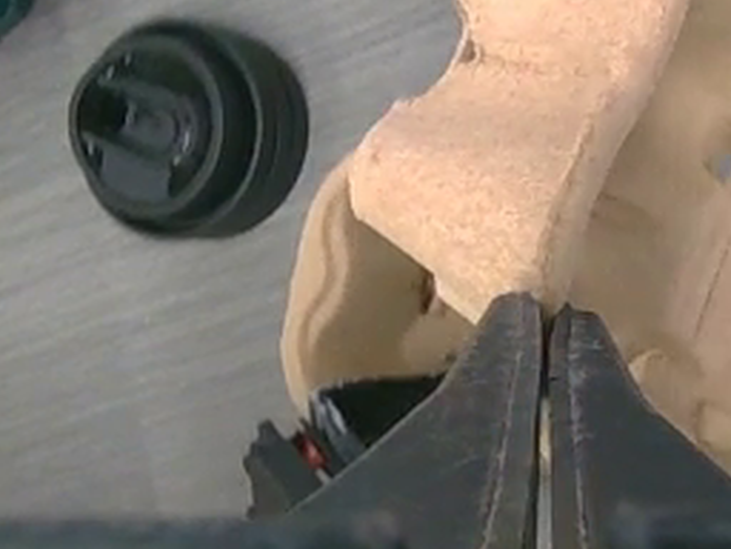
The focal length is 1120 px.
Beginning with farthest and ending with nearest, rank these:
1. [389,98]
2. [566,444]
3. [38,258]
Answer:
[38,258], [389,98], [566,444]

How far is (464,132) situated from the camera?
16.4 cm

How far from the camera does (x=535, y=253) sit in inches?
5.70

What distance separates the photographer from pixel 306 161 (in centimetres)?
47.2

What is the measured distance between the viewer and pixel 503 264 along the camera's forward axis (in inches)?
5.90

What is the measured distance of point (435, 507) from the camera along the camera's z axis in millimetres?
82

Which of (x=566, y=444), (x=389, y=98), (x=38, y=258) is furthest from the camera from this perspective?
(x=38, y=258)

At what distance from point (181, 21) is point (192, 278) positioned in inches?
4.23

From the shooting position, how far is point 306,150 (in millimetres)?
472

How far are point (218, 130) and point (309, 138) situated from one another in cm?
4.7

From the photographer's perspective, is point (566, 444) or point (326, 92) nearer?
point (566, 444)

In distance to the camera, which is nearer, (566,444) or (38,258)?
(566,444)

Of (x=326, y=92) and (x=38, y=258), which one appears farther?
(x=38, y=258)

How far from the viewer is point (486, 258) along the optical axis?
15.3 cm

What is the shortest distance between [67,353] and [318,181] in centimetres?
13.8

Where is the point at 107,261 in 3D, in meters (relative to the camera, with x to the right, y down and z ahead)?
(-0.109, -0.007, 0.510)

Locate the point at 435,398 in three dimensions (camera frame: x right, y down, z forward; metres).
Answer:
(0.007, 0.012, 0.107)

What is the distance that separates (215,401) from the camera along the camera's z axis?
1.588ft

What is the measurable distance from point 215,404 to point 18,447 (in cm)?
9.9

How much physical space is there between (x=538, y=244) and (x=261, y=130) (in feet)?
1.01

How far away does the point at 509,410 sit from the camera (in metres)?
0.10

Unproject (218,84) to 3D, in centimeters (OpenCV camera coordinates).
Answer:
(-5.5, -7.3, 43.7)

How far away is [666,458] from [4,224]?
0.48m
